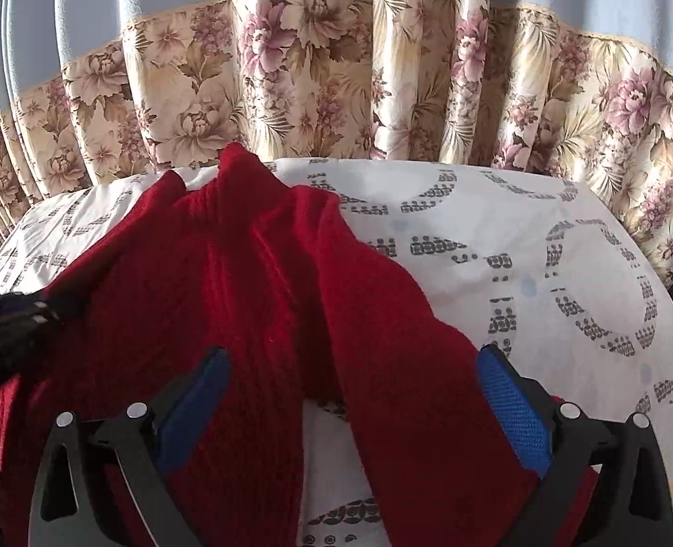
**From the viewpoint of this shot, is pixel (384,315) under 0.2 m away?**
Yes

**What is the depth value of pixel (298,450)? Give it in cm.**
12.1 cm

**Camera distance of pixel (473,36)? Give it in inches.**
11.1 in

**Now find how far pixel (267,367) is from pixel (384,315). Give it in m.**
0.067 m

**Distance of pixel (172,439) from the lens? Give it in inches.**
2.5 in

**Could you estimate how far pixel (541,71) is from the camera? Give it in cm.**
29.3 cm

